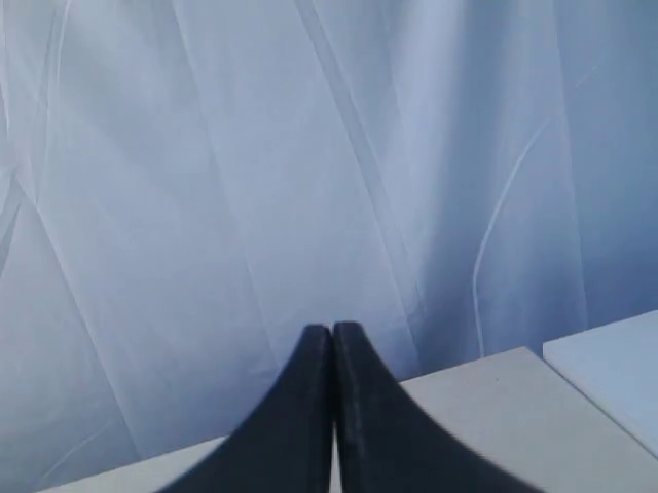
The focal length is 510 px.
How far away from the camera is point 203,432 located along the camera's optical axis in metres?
0.823

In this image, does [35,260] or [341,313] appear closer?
[35,260]

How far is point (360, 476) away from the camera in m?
0.063

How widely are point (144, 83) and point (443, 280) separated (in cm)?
52.6

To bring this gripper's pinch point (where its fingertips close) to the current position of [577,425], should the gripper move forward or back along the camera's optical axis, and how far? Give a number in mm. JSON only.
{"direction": "forward", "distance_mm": 479}

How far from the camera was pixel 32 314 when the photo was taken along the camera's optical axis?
715 millimetres

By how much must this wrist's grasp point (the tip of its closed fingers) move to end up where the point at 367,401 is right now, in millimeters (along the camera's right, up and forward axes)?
(5, 5, -38)

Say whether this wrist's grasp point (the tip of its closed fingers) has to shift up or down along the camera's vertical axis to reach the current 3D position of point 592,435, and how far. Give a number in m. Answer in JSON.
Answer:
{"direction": "down", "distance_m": 0.206}

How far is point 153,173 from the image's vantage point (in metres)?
0.683

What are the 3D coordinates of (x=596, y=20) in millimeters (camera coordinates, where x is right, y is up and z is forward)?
(381, 291, 724)

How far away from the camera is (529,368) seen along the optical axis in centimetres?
71.4

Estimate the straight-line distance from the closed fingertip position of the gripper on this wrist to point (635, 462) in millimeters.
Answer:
568

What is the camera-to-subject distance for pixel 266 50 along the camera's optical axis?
65.9cm

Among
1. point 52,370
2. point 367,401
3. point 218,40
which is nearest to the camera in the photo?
point 367,401

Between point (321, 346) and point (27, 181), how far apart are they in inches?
26.80

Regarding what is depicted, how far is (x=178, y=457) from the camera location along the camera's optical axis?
0.680m

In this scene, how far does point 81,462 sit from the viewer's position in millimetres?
802

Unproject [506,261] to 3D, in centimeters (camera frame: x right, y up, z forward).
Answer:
(29.0, -5.9, 82.7)

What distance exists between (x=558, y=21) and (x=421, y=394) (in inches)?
21.88

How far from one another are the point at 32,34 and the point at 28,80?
0.055 metres

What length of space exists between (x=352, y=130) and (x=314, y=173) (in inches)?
3.14

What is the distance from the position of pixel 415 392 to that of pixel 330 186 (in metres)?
0.315

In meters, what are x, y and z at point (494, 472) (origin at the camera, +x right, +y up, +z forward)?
(0.020, -0.030, 0.062)

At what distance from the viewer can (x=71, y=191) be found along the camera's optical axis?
67.2cm

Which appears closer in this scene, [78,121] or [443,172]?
[78,121]

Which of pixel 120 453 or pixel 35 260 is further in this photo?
pixel 120 453

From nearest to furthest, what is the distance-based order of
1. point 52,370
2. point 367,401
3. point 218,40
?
1. point 367,401
2. point 218,40
3. point 52,370
